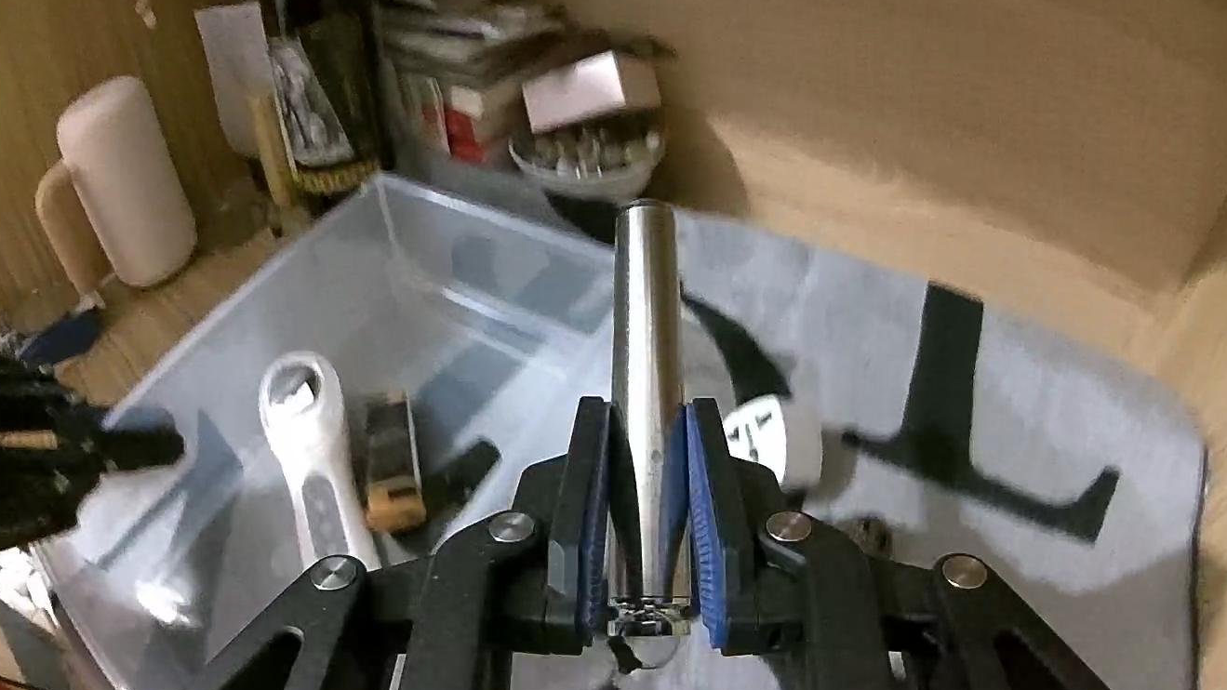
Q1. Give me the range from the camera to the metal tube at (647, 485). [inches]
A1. 4.2 in.

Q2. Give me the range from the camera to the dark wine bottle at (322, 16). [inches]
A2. 10.8 in.

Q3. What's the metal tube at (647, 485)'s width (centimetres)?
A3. 1.3 cm.

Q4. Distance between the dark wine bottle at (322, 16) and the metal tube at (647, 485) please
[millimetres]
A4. 319 mm.

